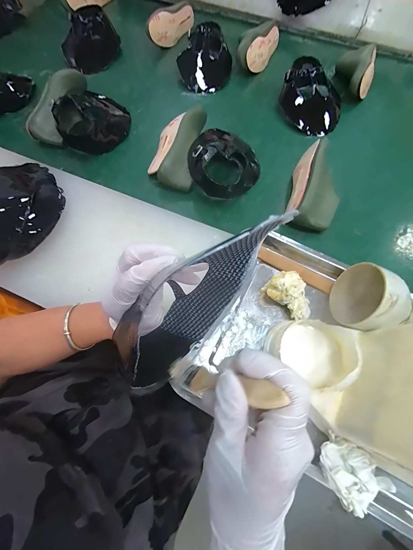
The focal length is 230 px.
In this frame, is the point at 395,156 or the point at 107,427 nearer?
the point at 107,427

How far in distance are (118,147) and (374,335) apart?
63.0 cm

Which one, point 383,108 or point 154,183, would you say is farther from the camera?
point 383,108

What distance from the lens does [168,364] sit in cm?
25.0

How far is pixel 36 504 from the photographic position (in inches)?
7.39

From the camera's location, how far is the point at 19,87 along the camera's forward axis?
610 mm

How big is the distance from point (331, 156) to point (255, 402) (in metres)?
0.599

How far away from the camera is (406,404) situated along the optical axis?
19.2 cm

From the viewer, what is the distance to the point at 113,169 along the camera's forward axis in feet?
1.728

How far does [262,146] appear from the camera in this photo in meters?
0.568

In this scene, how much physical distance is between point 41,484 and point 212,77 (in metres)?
0.850

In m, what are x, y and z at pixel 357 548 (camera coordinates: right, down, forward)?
(0.530, 0.962, 0.798)

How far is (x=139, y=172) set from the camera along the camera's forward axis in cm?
51.9

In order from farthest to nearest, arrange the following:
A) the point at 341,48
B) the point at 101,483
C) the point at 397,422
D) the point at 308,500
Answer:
1. the point at 308,500
2. the point at 341,48
3. the point at 101,483
4. the point at 397,422

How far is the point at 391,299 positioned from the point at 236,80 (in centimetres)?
71.2

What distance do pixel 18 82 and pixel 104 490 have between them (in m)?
0.946

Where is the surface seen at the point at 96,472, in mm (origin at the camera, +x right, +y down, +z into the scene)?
(-146, 263, 302)

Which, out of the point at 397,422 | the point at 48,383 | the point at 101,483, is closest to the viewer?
the point at 397,422

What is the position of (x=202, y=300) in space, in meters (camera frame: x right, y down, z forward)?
(-0.004, 0.031, 0.271)

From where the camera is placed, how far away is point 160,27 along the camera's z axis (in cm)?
64.0

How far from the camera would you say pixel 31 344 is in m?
0.271

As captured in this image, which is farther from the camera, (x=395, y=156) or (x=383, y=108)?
(x=383, y=108)

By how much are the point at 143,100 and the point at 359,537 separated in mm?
1567
